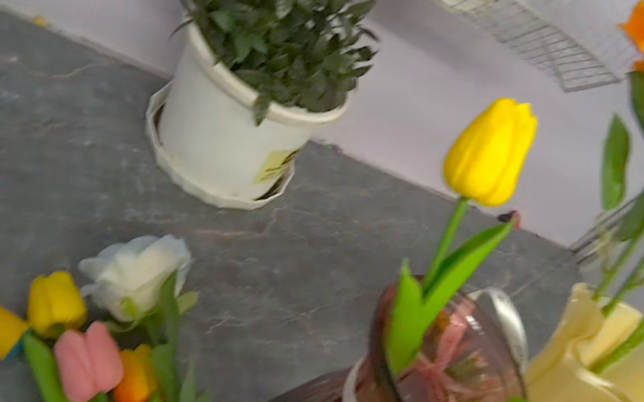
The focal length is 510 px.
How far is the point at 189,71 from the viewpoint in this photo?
0.443 meters

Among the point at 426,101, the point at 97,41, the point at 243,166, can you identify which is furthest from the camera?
the point at 426,101

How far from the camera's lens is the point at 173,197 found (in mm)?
499

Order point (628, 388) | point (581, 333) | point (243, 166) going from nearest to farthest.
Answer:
point (581, 333)
point (628, 388)
point (243, 166)

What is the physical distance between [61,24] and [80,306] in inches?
13.47

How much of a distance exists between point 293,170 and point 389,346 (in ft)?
1.309

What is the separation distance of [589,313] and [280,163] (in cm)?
29.5

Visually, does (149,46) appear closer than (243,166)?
No

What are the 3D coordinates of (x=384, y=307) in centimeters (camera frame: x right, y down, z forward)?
(3.1, 4.9, 24.6)

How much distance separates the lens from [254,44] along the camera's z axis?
0.416 meters

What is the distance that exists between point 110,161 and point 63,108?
66 millimetres

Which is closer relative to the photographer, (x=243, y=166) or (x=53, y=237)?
(x=53, y=237)

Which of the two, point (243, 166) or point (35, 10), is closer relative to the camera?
point (243, 166)

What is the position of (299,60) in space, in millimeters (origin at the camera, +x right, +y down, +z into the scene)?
(-19, -114, 444)

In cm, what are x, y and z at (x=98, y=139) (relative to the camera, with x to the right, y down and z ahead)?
(-21.1, -5.5, 49.1)

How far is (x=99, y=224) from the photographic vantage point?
44.0 cm

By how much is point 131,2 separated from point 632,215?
515mm

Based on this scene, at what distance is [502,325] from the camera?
275 mm

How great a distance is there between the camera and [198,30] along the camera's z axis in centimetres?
42.2

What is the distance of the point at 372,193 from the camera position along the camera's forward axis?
2.239 ft

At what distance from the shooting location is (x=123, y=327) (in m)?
0.379

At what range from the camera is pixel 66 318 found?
1.159 feet

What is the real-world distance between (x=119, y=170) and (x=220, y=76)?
0.148 metres
